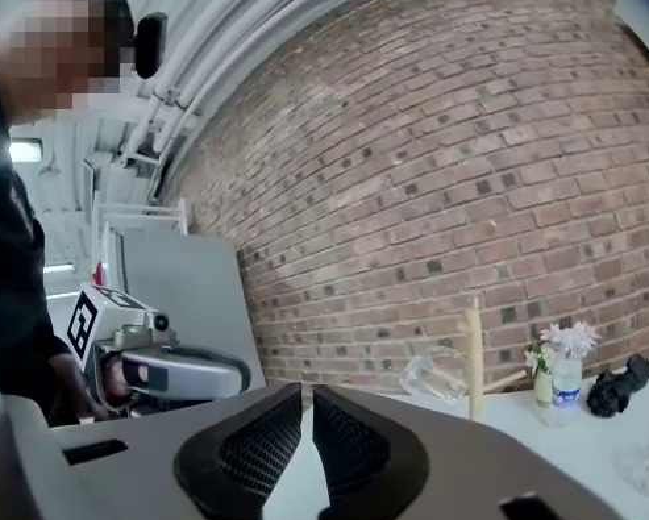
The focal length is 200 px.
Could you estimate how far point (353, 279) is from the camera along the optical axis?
2.219 feet

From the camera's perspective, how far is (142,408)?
0.108 m

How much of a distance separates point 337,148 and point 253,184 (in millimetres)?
459

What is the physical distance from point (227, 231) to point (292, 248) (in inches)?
19.52

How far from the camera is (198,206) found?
123.9cm

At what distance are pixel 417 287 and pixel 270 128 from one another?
37.25 inches

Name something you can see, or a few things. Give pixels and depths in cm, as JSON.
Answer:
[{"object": "tree", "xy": [473, 361], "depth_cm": 22.9}]

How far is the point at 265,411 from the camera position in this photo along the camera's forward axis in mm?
69

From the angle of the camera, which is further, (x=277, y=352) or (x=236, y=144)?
(x=236, y=144)

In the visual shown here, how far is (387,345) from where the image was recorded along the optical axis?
24.04 inches

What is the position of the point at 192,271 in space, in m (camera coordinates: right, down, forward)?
(-0.513, 0.036, 0.686)

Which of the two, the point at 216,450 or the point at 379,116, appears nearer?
the point at 216,450

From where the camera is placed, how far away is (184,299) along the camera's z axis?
2.053 feet

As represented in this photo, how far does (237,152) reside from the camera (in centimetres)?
100.3

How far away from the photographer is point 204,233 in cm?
119.0

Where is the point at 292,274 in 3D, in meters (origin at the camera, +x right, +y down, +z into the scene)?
(-0.129, 0.059, 0.811)

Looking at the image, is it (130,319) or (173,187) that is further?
(173,187)

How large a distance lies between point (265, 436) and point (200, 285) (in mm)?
789
